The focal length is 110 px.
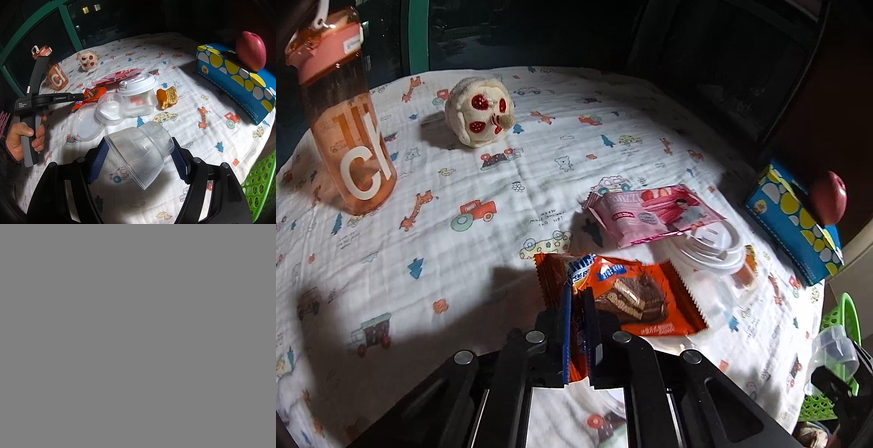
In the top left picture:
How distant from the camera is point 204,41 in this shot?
407 millimetres

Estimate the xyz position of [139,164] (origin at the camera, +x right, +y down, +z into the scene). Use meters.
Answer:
(0.000, 0.045, 0.082)

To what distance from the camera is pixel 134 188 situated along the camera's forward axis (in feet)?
0.412

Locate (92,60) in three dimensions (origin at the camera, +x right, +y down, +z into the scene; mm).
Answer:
(-185, -204, 362)

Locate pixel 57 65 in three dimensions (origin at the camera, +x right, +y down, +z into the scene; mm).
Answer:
(-330, -185, 309)

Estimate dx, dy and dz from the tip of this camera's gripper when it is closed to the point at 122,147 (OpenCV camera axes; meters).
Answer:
(-0.016, -0.004, -0.040)

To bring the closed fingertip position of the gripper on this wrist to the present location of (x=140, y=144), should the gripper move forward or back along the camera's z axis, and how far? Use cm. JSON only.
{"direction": "back", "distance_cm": 3.6}

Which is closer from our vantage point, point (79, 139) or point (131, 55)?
point (79, 139)

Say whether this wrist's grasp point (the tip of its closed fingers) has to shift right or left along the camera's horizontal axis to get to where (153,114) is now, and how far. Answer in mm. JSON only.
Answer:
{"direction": "right", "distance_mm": 26}

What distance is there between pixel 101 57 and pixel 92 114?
36.6cm

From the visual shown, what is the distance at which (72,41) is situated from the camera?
40.5 centimetres

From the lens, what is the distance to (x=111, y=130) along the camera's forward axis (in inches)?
7.80

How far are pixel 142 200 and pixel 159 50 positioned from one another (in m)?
0.471

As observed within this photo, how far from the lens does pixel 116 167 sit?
0.151 m

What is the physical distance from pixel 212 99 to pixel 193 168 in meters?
0.183

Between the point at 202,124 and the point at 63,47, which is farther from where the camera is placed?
the point at 63,47

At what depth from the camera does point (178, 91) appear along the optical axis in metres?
0.224

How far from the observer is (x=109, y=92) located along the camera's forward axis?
7.81 inches

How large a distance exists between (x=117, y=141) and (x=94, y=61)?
396 mm

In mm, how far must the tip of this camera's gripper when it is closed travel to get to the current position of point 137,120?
75

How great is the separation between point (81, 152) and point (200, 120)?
23.6cm

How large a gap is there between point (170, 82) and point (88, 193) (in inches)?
10.33

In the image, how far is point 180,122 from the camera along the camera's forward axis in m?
0.178

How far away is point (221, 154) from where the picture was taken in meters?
0.120

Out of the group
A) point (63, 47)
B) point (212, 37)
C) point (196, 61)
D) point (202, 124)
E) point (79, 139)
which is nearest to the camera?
point (202, 124)

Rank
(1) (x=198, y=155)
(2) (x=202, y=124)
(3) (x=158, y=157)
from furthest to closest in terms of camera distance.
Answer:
(2) (x=202, y=124)
(1) (x=198, y=155)
(3) (x=158, y=157)

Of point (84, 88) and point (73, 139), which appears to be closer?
point (73, 139)
